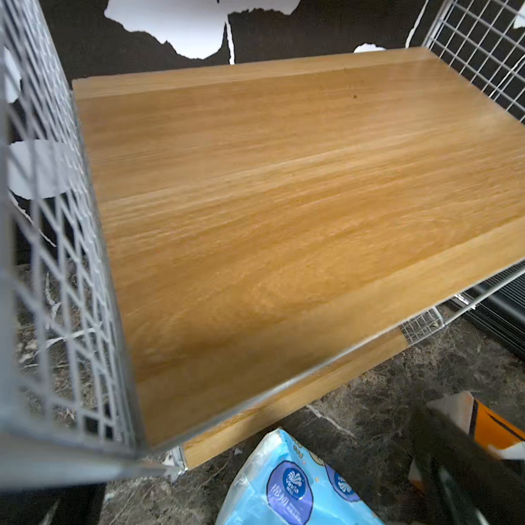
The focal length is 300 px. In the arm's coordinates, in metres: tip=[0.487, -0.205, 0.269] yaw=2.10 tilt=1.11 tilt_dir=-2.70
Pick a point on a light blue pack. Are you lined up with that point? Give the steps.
Light blue pack: at (285, 487)
Spot straight below the gripper: (224, 464)
Error right in the picture ≈ 0.049 m
Error up in the picture ≈ -0.018 m
Picture right, in the arm's axes = (cos(yaw), sin(yaw)) = (cos(2.10), sin(2.10)) = (-0.505, 0.863)
Picture up, in the arm's axes = (-sin(yaw), cos(yaw)) = (-0.863, -0.505)
Move = error right · picture right + error up · picture up = 0.049 · (-0.505, 0.863) + (-0.018) · (-0.863, -0.505) = (-0.009, 0.051) m
New position = tip + move = (0.487, -0.205) + (-0.009, 0.051) = (0.478, -0.154) m
Distance to move = √((-0.009)² + 0.051²) = 0.052 m
Lined up (within 0.02 m)? 0.052 ≥ 0.02, so no
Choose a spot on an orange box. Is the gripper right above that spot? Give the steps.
Orange box: at (487, 427)
Spot straight below the gripper: (224, 464)
Error right in the picture ≈ 0.239 m
Error up in the picture ≈ 0.024 m
Picture right, in the arm's axes = (cos(yaw), sin(yaw)) = (cos(2.10), sin(2.10)) = (-0.505, 0.863)
Picture up, in the arm's axes = (-sin(yaw), cos(yaw)) = (-0.863, -0.505)
Move = error right · picture right + error up · picture up = 0.239 · (-0.505, 0.863) + 0.024 · (-0.863, -0.505) = (-0.141, 0.194) m
New position = tip + move = (0.487, -0.205) + (-0.141, 0.194) = (0.346, -0.011) m
Distance to move = √((-0.141)² + 0.194²) = 0.240 m
Lined up (within 0.02 m)? 0.240 ≥ 0.02, so no
